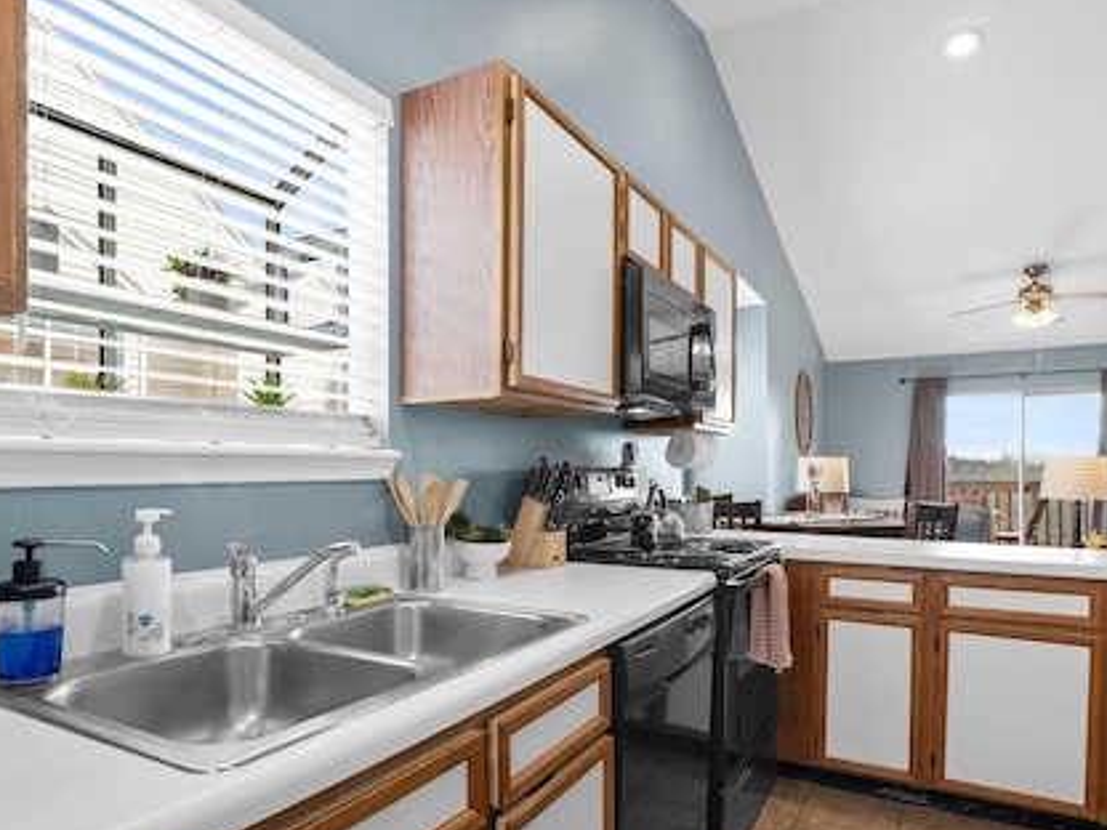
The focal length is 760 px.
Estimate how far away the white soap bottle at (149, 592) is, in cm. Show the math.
Opposite edges: (146, 507), (146, 657)
Real size across the line of sight: about 23.0 cm
Apparent size = 657 - 507 = 150 px
Distance = focal length * real size / apparent size = 760 * 23.0 / 150 = 116.5 cm
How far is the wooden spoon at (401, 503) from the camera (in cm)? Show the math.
Opposite edges: (392, 473), (416, 526)
Real size across the line of sight: about 13.7 cm
Apparent size = sqrt((416 - 392)^2 + (526 - 473)^2) = 58 px
Distance = focal length * real size / apparent size = 760 * 13.7 / 58 = 179.5 cm
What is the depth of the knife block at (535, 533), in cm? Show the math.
Opposite edges: (527, 495), (527, 570)
Real size across the line of sight: about 21.3 cm
Apparent size = 570 - 495 = 75 px
Distance = focal length * real size / apparent size = 760 * 21.3 / 75 = 215.8 cm
